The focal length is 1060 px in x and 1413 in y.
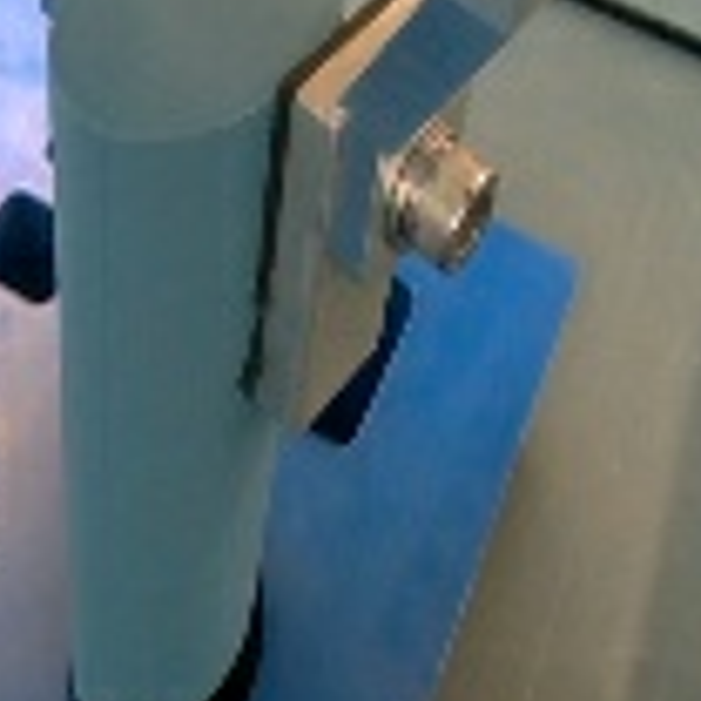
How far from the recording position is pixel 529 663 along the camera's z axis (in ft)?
0.858

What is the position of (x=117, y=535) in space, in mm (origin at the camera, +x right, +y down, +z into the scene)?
(-33, 20, 145)

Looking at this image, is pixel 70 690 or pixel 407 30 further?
pixel 70 690

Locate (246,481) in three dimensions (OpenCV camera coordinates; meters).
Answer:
(-0.015, 0.014, 0.148)

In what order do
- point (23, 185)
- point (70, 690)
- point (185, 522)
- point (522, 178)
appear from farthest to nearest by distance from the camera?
point (522, 178) → point (23, 185) → point (70, 690) → point (185, 522)

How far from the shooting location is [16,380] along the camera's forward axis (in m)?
0.214

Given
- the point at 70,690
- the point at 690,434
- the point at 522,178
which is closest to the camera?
the point at 70,690

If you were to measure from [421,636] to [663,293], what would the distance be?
0.166 metres

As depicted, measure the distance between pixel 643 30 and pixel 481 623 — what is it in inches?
8.09

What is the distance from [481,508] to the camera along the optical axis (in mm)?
220

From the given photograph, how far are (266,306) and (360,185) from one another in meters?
0.020

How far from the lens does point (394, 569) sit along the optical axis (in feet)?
0.681

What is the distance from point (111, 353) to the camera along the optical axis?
126 millimetres

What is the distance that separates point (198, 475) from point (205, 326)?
0.82 inches

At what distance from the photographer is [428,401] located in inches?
9.12

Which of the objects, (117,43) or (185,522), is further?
(185,522)

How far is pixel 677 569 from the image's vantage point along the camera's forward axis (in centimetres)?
28.5

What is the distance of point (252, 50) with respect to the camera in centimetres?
11.8

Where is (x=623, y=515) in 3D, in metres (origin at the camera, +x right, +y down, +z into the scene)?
(0.070, 0.033, 0.291)

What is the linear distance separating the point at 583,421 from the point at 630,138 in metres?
0.099

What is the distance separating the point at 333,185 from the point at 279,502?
10.3cm

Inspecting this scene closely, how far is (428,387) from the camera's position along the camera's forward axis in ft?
0.766

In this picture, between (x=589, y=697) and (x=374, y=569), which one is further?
(x=589, y=697)
